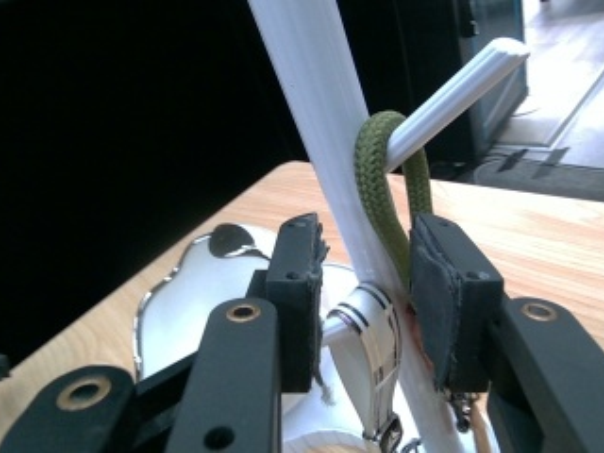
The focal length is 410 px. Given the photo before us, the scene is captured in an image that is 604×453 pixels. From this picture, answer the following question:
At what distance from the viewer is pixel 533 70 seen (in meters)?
1.952

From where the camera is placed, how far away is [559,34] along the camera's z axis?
2196mm

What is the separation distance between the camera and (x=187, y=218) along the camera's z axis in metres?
1.142

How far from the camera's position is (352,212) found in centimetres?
10.7

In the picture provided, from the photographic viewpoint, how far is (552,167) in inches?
52.87

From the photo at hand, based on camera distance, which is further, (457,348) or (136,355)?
(136,355)

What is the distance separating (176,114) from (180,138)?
0.062 metres

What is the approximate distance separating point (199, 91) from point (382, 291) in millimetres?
1101

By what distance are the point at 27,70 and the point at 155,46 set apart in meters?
0.283

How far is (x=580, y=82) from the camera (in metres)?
1.721

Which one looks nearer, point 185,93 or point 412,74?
point 185,93

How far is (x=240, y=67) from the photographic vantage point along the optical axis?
1.183m

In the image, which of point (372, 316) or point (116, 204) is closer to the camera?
point (372, 316)

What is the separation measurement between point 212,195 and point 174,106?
257 mm

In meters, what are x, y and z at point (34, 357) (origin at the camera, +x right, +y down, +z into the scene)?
(-0.280, 0.138, 0.452)

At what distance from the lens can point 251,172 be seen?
1.275 metres

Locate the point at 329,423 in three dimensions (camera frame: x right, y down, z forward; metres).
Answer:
(0.017, 0.120, 0.248)
